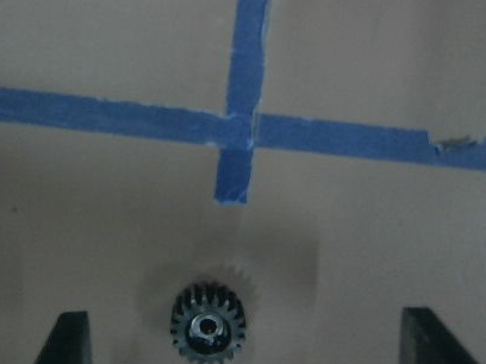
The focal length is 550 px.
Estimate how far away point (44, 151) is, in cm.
16.1
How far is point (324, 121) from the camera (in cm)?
16.0
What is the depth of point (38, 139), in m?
0.161
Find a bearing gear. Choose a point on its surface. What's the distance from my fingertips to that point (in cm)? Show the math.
Where the fingertips would meet: at (242, 324), depth ≈ 16.0 cm
Bearing gear: at (209, 324), depth ≈ 16.3 cm
Forward = object depth - fingertip depth = 16.3 - 16.0 = 0.3 cm
Right of the fingertips ≈ -1.0 cm
Down from the fingertips ≈ 0.1 cm
Distance = sqrt(forward^2 + right^2 + down^2) = sqrt(0.3^2 + (-1.0)^2 + 0.1^2) = 1.0 cm
